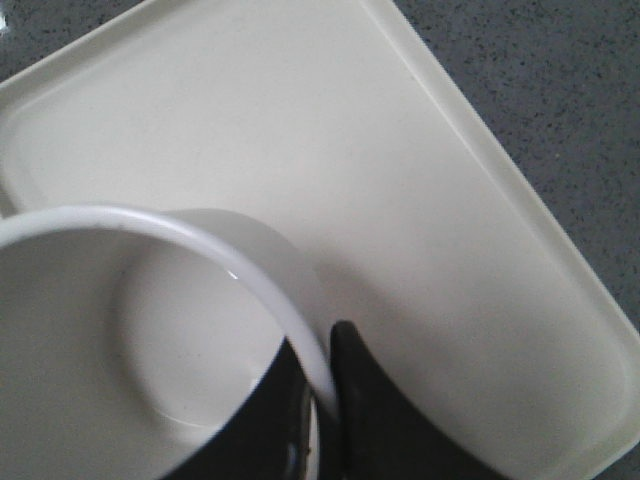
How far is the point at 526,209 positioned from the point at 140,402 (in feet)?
0.645

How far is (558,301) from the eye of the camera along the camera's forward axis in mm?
245

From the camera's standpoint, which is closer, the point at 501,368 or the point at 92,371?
the point at 92,371

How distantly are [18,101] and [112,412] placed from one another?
0.176 m

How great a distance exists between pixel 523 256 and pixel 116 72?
228 millimetres

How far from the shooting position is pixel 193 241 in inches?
3.54

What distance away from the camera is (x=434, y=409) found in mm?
236

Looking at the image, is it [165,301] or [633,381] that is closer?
[165,301]

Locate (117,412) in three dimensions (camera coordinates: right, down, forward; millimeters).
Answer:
(-65, 60, 163)

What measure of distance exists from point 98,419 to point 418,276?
15.4cm

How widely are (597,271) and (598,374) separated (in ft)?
0.165

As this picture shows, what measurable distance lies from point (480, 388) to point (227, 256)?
7.49 inches

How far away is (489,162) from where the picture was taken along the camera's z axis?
0.252 m

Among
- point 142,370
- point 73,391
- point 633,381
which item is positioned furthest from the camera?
point 633,381

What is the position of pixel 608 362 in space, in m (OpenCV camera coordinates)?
(0.141, 0.065, 0.241)

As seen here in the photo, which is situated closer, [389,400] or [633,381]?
[389,400]

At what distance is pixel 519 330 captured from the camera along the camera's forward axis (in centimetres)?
24.3

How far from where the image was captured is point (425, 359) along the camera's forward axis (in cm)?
24.0

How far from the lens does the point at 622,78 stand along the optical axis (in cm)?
26.8

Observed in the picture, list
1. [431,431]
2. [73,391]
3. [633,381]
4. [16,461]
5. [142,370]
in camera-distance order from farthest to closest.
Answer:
[633,381], [142,370], [73,391], [16,461], [431,431]

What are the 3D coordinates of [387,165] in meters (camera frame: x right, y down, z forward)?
(0.036, -0.032, 0.254)

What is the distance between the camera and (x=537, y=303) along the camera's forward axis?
245mm

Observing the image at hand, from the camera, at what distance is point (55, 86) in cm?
25.5
